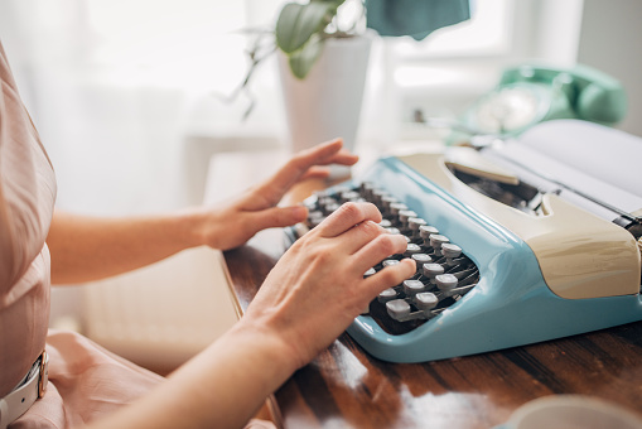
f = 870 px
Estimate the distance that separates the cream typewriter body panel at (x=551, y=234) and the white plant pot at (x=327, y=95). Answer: approx. 0.51 m
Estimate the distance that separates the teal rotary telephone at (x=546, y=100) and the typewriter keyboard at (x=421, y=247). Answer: approx. 0.56 m
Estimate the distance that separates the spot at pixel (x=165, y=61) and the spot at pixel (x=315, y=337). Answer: approx. 0.86 m
